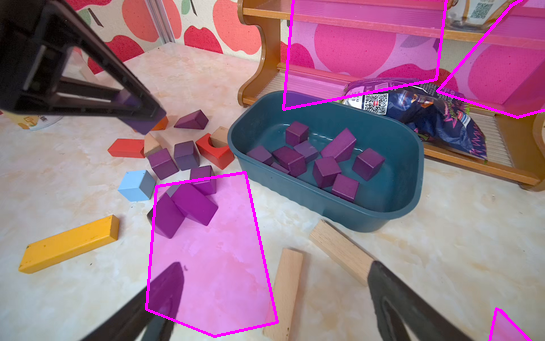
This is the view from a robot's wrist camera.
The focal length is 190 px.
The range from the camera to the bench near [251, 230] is 0.249 metres.
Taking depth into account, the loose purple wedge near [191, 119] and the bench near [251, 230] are 0.238 metres apart.
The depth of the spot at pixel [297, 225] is 0.252 metres.
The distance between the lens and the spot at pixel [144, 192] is 0.272 metres.
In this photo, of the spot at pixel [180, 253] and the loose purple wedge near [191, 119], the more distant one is the loose purple wedge near [191, 119].
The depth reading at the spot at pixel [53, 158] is 0.338 metres.
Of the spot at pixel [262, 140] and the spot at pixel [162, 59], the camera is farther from the spot at pixel [162, 59].
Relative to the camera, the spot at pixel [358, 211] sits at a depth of 0.190 metres.
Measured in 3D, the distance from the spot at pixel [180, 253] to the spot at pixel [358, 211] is 0.211 metres.
